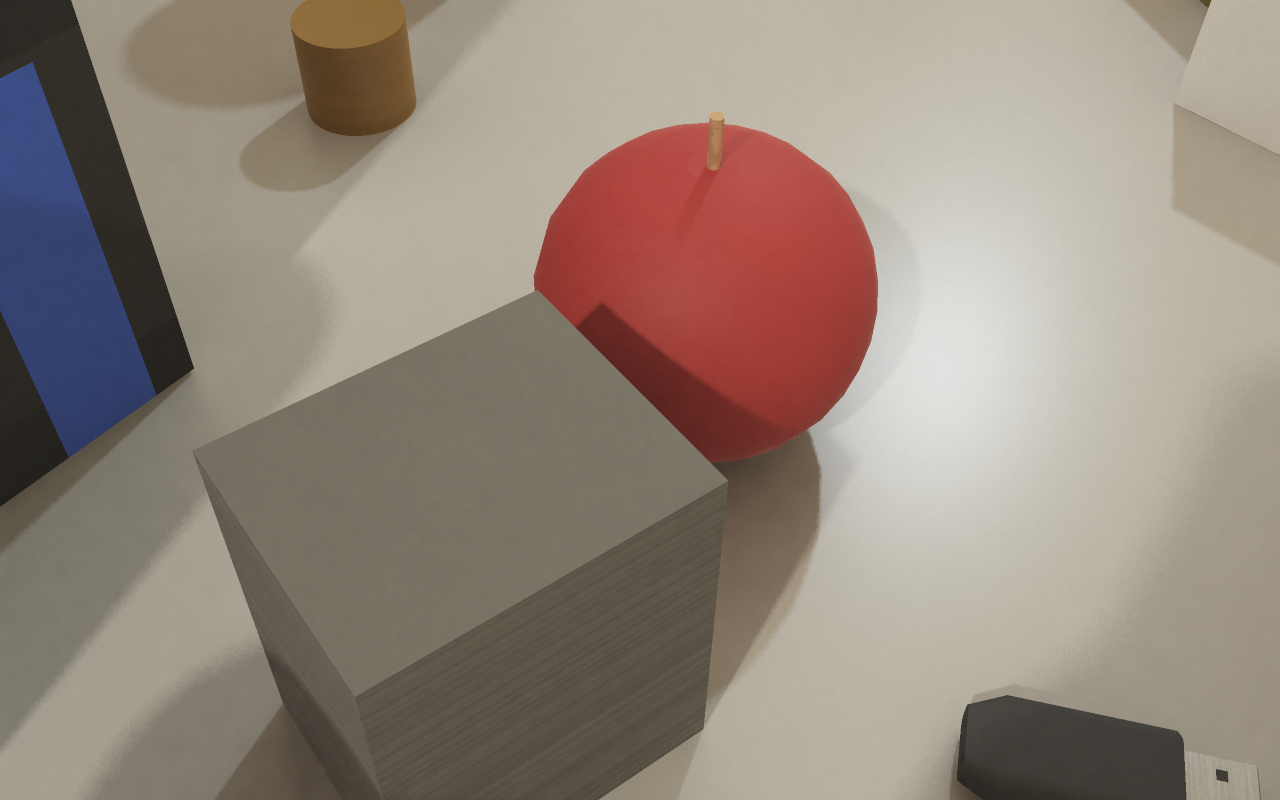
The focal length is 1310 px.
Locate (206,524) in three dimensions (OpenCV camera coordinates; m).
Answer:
(-0.081, 0.023, 0.244)

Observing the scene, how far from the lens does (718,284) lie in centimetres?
21.4

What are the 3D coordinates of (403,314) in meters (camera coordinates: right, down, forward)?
(-0.051, -0.018, 0.284)

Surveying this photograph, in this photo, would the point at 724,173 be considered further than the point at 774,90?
No

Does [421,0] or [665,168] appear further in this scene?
[421,0]

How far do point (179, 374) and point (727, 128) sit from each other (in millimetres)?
122

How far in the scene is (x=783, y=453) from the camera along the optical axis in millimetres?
258

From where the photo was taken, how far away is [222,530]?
7.20 inches

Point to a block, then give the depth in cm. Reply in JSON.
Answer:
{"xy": [478, 566], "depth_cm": 16.0}

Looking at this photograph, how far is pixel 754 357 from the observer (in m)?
0.217

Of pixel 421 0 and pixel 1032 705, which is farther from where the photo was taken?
pixel 421 0

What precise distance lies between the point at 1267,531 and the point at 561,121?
0.188m

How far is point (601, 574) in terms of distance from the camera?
0.164 meters

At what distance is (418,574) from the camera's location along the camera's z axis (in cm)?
15.9

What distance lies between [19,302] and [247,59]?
0.469ft

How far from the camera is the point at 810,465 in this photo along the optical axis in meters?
0.256

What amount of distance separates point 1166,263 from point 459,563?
0.205m

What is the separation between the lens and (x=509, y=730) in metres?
0.175
